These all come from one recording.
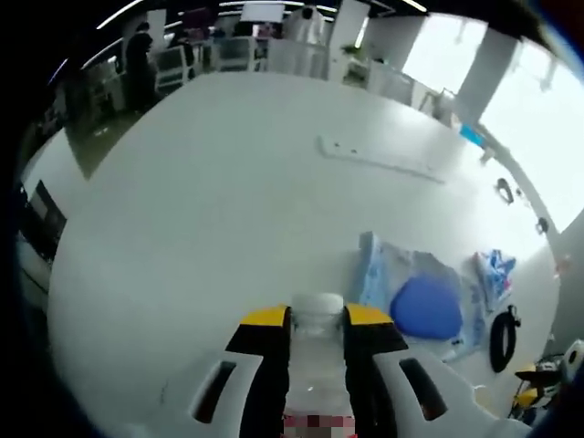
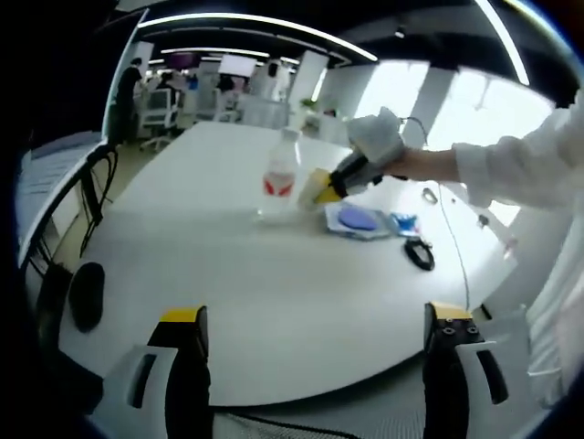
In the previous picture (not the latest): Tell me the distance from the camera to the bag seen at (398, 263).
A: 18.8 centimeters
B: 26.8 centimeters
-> A
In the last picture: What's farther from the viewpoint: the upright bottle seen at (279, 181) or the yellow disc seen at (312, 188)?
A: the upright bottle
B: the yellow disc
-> B
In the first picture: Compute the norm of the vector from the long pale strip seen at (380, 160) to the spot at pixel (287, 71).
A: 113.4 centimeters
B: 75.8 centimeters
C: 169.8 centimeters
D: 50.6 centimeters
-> A
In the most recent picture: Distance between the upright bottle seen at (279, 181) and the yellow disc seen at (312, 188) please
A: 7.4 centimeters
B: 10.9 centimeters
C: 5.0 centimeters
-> A
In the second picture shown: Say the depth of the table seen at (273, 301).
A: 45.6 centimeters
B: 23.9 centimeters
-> B
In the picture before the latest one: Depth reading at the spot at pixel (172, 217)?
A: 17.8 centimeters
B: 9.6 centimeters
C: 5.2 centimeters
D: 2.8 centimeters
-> A
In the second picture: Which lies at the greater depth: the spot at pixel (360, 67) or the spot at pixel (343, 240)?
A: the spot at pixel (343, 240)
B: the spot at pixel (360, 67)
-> B
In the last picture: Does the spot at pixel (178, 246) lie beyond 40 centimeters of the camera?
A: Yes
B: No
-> B
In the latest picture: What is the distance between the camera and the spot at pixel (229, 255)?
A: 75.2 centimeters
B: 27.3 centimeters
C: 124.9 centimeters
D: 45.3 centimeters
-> B
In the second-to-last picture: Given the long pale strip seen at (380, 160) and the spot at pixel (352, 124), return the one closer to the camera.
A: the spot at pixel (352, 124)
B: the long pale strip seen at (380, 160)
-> B
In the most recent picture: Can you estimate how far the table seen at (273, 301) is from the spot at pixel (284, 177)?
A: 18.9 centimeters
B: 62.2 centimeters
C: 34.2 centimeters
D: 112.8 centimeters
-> A
